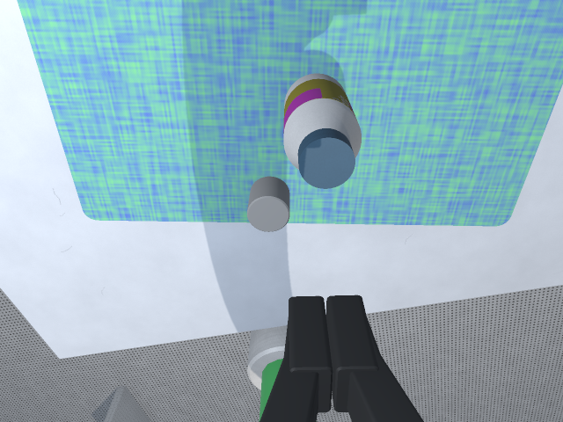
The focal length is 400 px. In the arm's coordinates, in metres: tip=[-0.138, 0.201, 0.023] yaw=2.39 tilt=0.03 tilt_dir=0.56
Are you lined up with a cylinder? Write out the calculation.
Cylinder: pixel (268, 204)
Spot straight below the gripper: (309, 172)
Offset right in the picture ≈ -0.027 m
Offset up in the picture ≈ -0.059 m
Picture right, in the arm's axes = (cos(yaw), sin(yaw)) = (cos(2.39), sin(2.39)) = (-0.731, 0.683)
Picture up, in the arm's axes = (-sin(yaw), cos(yaw)) = (-0.683, -0.731)
Move = offset right × picture right + offset up × picture up = -0.027 × (-0.731, 0.683) + (-0.059) × (-0.683, -0.731) = (0.060, 0.025) m
Goal = tip + move = (-0.138, 0.201) + (0.060, 0.025) = (-0.078, 0.226) m
Distance to move = √(0.060² + 0.025²) = 0.065 m
Lined up (within 0.02 m)? 0.065 ≥ 0.02, so no
